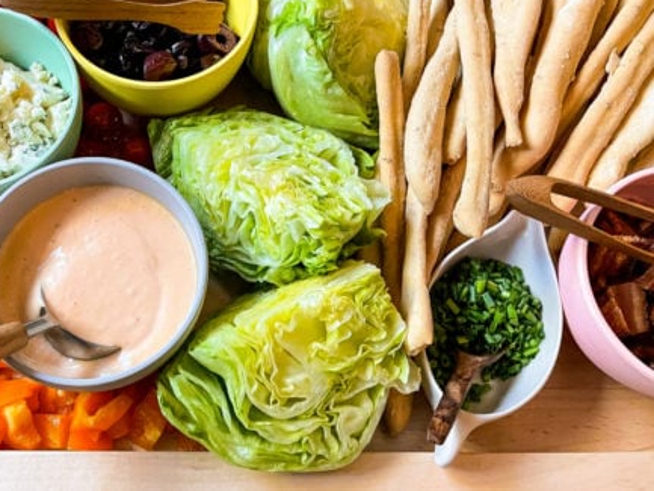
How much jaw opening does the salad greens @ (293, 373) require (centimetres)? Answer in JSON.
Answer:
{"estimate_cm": 12.0}
